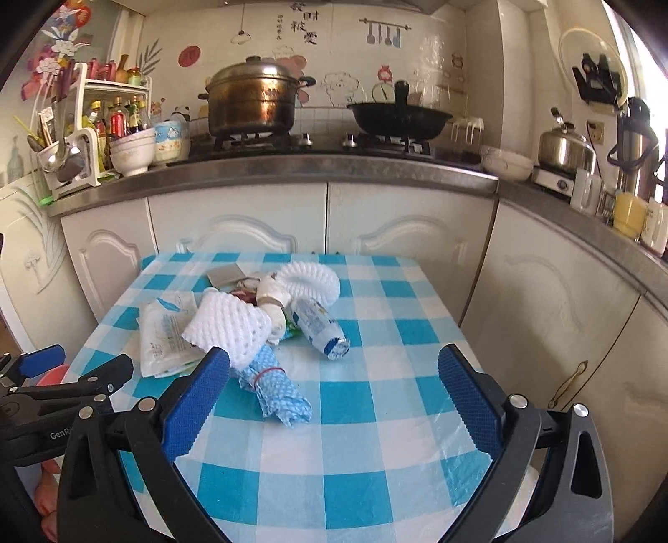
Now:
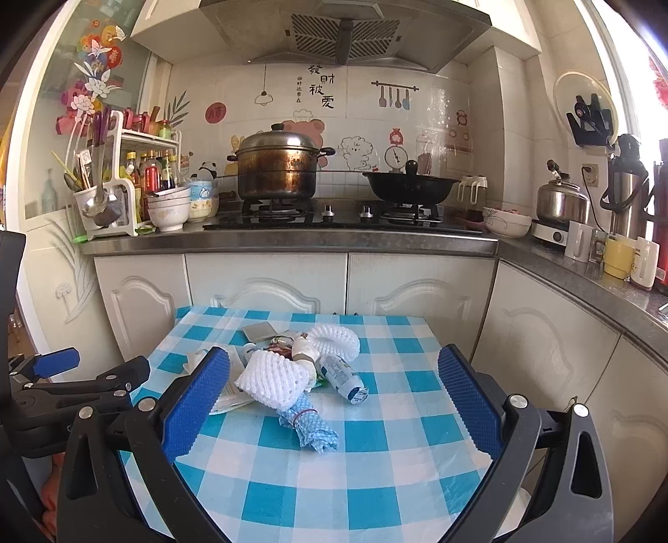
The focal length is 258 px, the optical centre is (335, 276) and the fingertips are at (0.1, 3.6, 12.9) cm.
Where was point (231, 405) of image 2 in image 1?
[183, 364]
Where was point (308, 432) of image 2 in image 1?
[270, 400]
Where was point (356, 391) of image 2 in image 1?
[334, 343]
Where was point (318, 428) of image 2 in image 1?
[282, 394]
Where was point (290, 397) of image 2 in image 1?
[246, 352]
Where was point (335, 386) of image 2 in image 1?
[308, 337]
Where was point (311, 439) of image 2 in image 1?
[274, 408]
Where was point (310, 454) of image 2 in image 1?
[276, 427]
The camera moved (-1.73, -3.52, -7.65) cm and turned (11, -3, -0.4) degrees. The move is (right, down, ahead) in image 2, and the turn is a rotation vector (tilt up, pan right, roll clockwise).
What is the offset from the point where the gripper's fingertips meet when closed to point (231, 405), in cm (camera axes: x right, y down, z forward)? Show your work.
Same point in image 1: (183, 364)
Lens distortion: too large to triangulate
Estimated depth ≈ 29.5 cm
Right of the camera ≈ -14.0 cm
Down from the camera ≈ 17.3 cm
From the fingertips = (right, down, depth) - fingertips = (-14.0, 17.3, 29.5) - (0.1, 3.6, 12.9) = (-14.1, 13.7, 16.6) cm
Is that point where the fingertips would close? no
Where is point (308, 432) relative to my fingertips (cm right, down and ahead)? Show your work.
Same point in image 1: (270, 400)
Lens distortion: too large to triangulate
Estimated depth ≈ 26.2 cm
Right of the camera ≈ -3.2 cm
Down from the camera ≈ 18.4 cm
From the fingertips = (right, down, depth) - fingertips = (-3.2, 18.4, 26.2) - (0.1, 3.6, 12.9) = (-3.3, 14.8, 13.3) cm
Is that point where the fingertips would close? no
